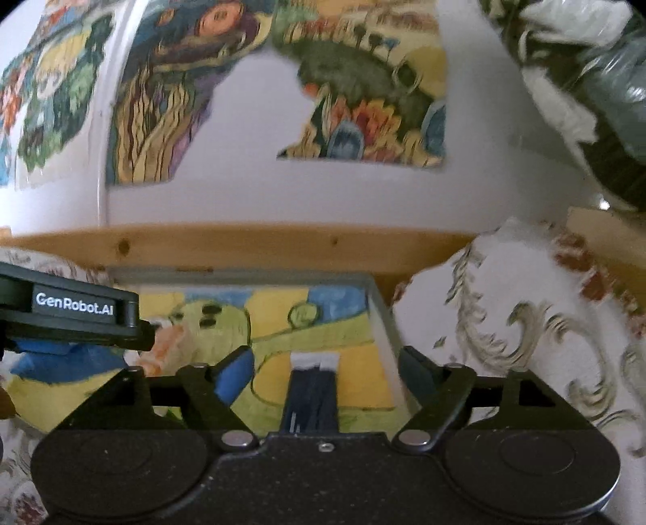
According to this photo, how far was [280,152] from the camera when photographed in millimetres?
384

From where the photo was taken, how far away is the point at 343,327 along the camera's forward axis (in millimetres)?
313

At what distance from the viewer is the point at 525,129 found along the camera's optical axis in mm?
377

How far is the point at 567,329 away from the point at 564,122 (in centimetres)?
26.2

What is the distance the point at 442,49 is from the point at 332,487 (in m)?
0.527

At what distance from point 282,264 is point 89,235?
0.293 meters

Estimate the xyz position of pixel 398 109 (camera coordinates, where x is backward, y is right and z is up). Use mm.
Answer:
(-373, 102, 240)

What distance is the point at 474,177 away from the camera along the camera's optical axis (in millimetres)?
399

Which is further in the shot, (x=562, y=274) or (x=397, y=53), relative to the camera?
(x=397, y=53)

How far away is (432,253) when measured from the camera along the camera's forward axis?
0.354 m

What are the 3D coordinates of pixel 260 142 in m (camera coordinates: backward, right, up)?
(-0.380, -0.091, 0.186)

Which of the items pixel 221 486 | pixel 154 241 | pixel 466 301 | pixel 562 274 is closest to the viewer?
pixel 221 486

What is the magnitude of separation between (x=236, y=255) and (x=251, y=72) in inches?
10.55

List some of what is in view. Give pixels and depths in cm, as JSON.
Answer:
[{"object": "dark navy packet", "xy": [311, 398], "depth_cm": 19.7}]

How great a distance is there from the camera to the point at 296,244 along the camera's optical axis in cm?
34.7

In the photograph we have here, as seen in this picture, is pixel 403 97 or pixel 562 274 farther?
pixel 403 97

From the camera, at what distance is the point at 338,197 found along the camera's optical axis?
40.1 cm

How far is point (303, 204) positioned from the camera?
0.402 meters
